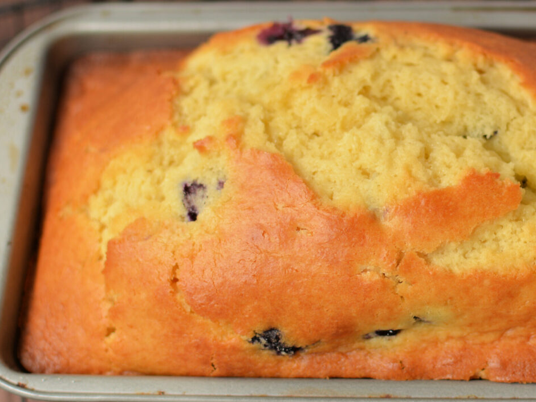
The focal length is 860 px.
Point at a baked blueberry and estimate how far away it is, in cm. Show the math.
Location: (284, 33)
Opposite edges: (256, 36), (319, 31)
Apparent size = sqrt((319 - 256)^2 + (36 - 31)^2) = 63 px
Real size: about 1.8 cm
Depth = focal length * real size / apparent size = 860 * 1.8 / 63 = 24.6 cm
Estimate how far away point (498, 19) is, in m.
0.260
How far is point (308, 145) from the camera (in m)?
0.225
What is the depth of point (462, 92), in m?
0.228
